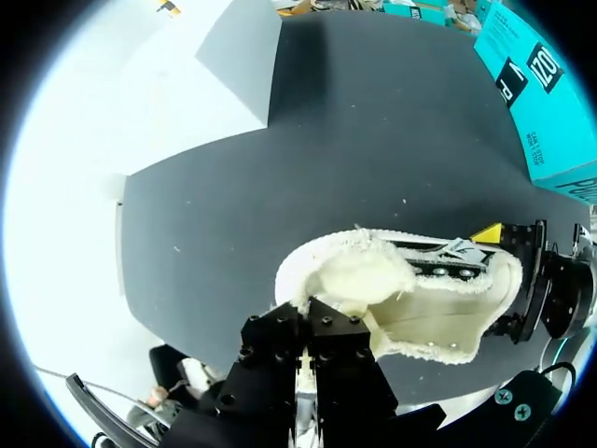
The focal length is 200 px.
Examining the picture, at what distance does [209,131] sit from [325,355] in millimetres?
261

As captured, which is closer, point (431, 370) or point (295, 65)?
point (431, 370)

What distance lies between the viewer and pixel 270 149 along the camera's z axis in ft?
0.722

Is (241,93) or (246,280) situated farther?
(246,280)

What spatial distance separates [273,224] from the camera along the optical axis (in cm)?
21.8

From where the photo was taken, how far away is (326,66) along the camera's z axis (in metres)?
0.202

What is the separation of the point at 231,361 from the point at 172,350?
3.546 ft

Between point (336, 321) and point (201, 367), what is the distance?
1.705 meters

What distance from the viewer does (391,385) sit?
0.590ft

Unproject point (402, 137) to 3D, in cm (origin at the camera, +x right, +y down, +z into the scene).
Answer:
(10.9, -10.2, 18.3)

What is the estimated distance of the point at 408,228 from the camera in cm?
18.3

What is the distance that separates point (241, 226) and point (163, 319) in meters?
0.268

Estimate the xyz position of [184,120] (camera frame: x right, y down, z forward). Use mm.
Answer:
(-138, -125, 170)

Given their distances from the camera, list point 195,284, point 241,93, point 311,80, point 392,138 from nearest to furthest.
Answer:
point 241,93 < point 392,138 < point 311,80 < point 195,284

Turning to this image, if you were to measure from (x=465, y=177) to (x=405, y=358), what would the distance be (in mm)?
224

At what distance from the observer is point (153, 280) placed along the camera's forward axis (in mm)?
280

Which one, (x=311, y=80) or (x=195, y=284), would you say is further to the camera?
(x=195, y=284)

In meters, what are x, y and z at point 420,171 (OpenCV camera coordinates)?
(0.124, -0.063, 0.179)

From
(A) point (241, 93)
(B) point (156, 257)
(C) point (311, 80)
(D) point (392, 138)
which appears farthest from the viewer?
(B) point (156, 257)

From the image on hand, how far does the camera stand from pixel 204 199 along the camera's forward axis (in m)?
0.243

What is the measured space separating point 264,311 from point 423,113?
0.309 meters

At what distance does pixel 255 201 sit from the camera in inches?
8.81

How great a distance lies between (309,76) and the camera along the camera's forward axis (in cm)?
20.8
